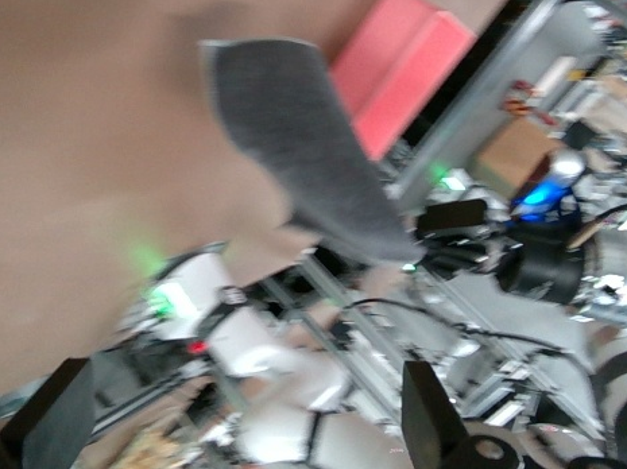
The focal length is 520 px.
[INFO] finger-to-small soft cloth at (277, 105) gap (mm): 382
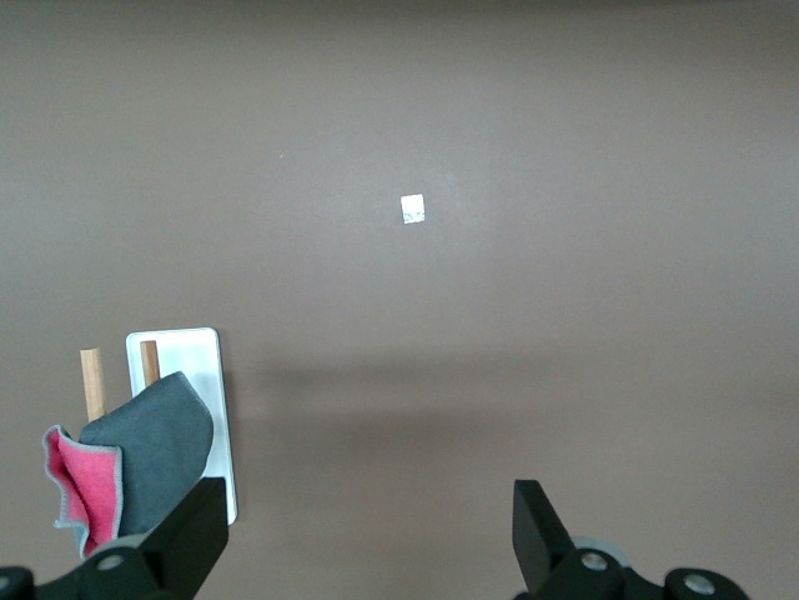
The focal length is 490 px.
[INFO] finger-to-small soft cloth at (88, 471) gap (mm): 394
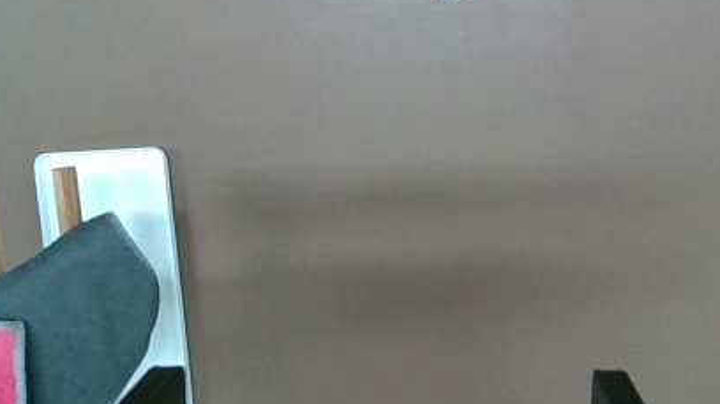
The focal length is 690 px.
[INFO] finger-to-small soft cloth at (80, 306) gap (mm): 370
